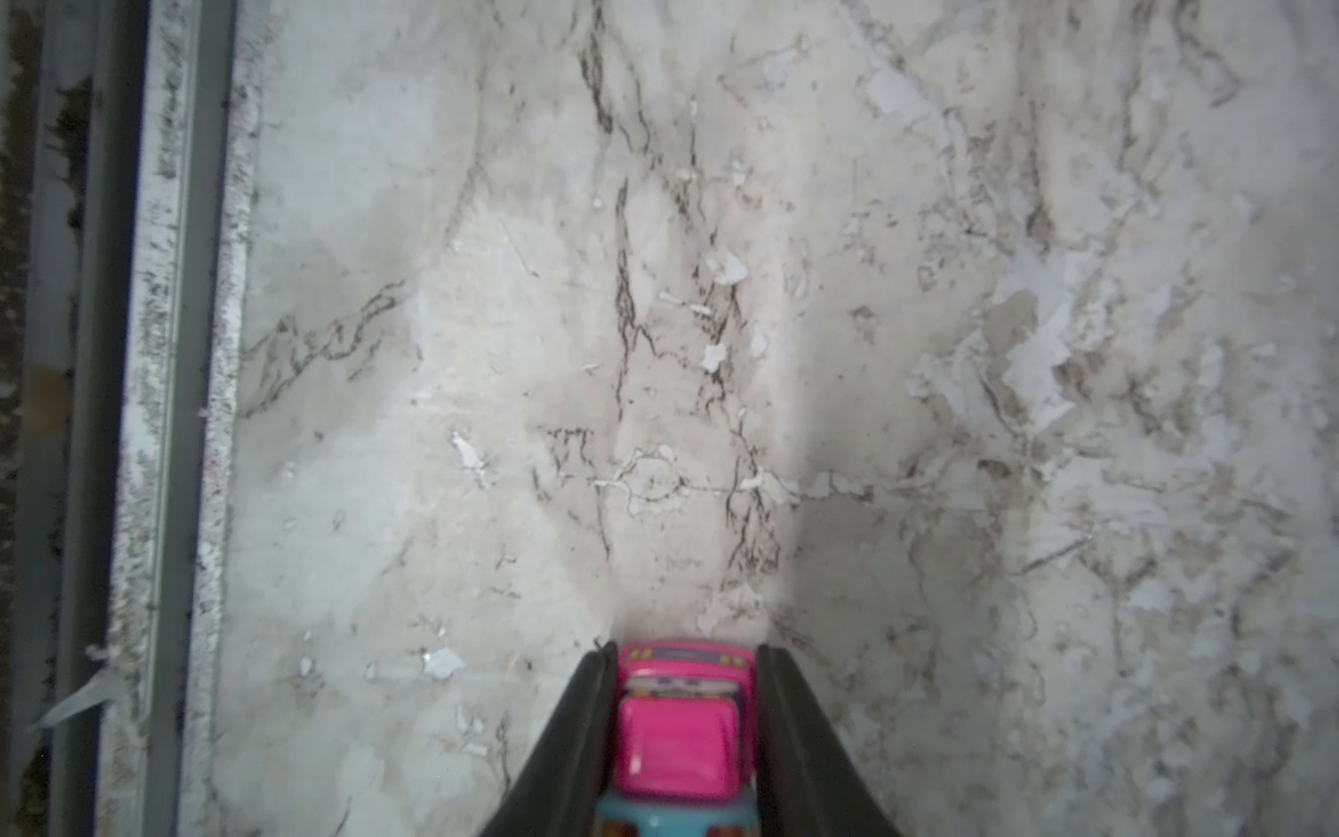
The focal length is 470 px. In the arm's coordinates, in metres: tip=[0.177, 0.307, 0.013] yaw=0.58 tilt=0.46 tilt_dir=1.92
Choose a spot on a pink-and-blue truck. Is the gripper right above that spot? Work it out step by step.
Pink-and-blue truck: at (677, 725)
Where the gripper would land: (676, 683)
Gap right in the picture ≈ -0.003 m
Gap up in the picture ≈ 0.005 m, after correcting for the viewing angle (in raw pixels, the point is below the landing spot)
Picture right, in the arm's axes = (cos(yaw), sin(yaw)) = (cos(0.58), sin(0.58)) = (0.836, 0.548)
Picture up, in the arm's axes = (-sin(yaw), cos(yaw)) = (-0.548, 0.836)
Move = gap right × picture right + gap up × picture up = -0.003 × (0.836, 0.548) + 0.005 × (-0.548, 0.836) = (-0.005, 0.003) m
Goal = tip + move = (0.177, 0.307) + (-0.005, 0.003) = (0.172, 0.310) m
Distance to move = √((-0.005)² + 0.003²) = 0.006 m
Lined up (within 0.02 m)? 0.006 < 0.02, so yes
